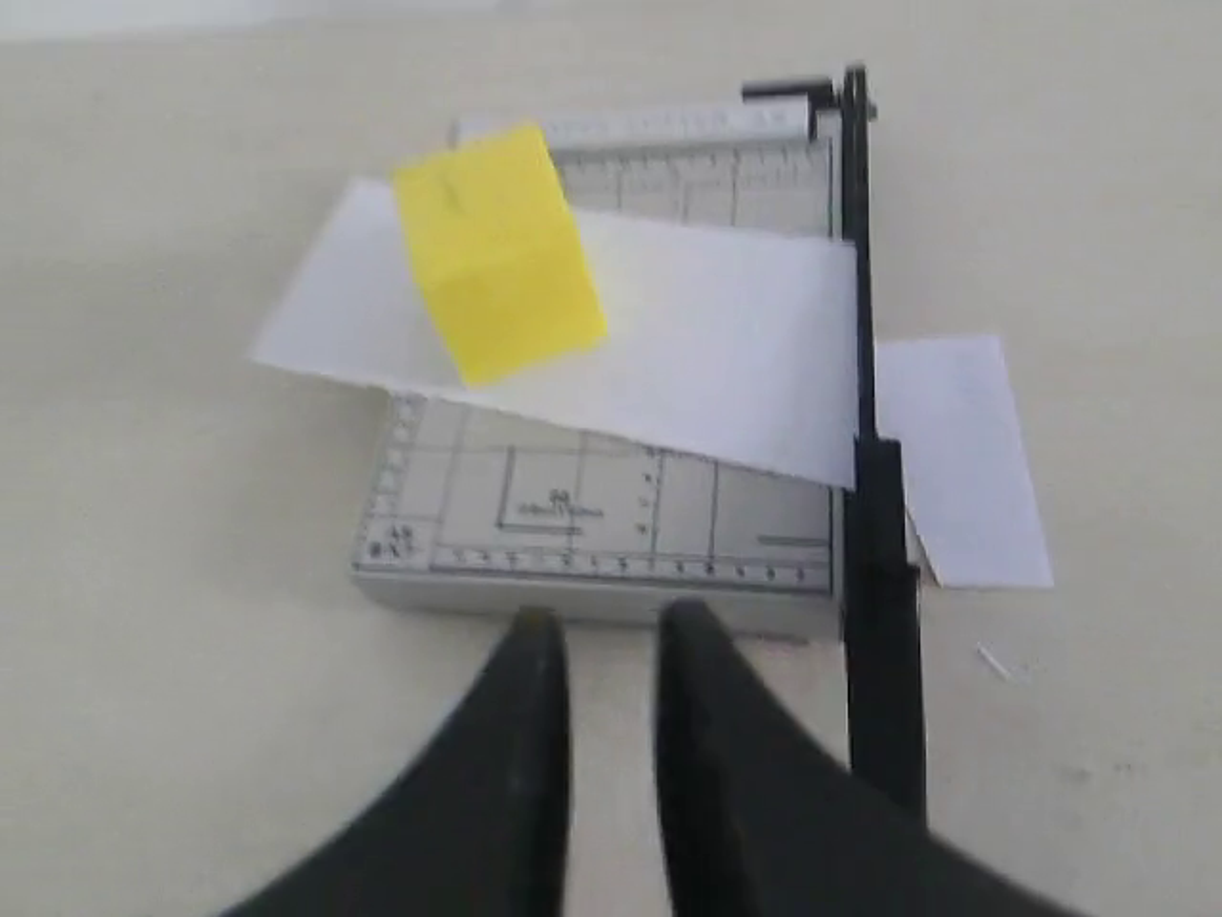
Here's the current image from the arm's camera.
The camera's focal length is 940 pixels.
The paper at <944, 392> stays put; if you carried the bright yellow plastic cube at <493, 243> there, would you move it right or left across the image?
Right
The gripper's maximum opening is 3.8 cm. Is the bright yellow plastic cube at <493, 243> too wide to go between the fingers? True or false?
True
Does the bright yellow plastic cube at <493, 243> need to move down or up in the image so that it reaches the paper at <944, 392>?
Down
